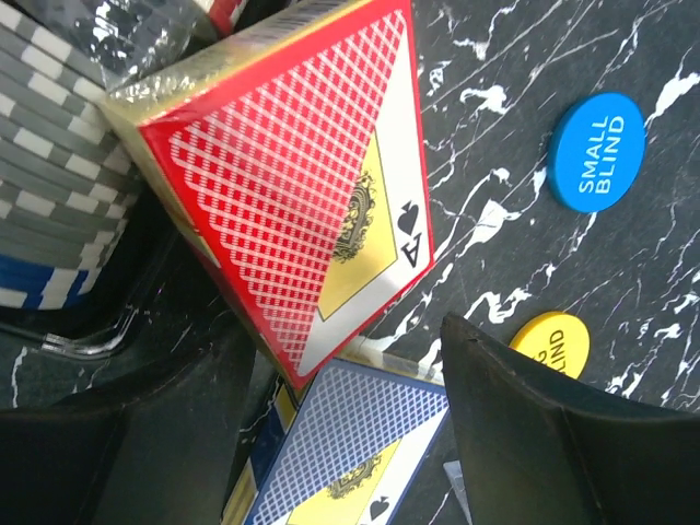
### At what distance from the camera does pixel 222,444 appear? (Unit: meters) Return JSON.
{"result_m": 0.111}

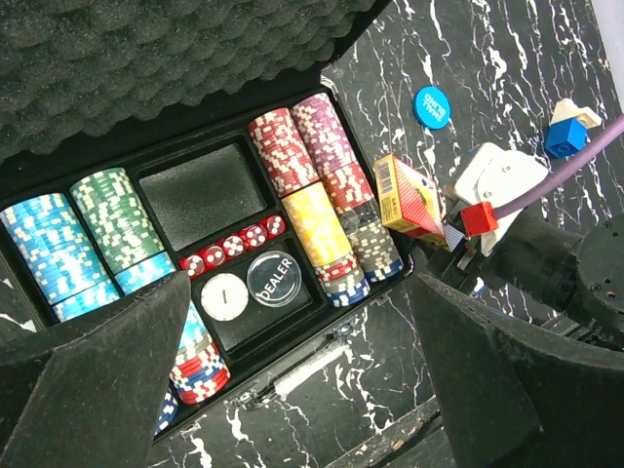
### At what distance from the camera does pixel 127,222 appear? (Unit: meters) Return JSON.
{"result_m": 0.265}

